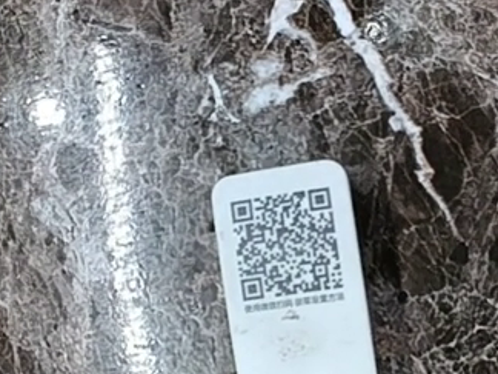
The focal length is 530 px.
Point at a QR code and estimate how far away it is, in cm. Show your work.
Position in the image: (288, 257)
Edge pixels: (279, 195), (293, 296)
Size in the image = √((293 − 279)² + (296 − 195)²) = 102 px
Physical size ≈ 2.5 cm
Distance = focal length × physical size / size in the image = 530 × 2.5 / 102 = 13.0 cm
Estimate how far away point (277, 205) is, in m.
0.130
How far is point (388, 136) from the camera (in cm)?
15.0
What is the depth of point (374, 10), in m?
0.151
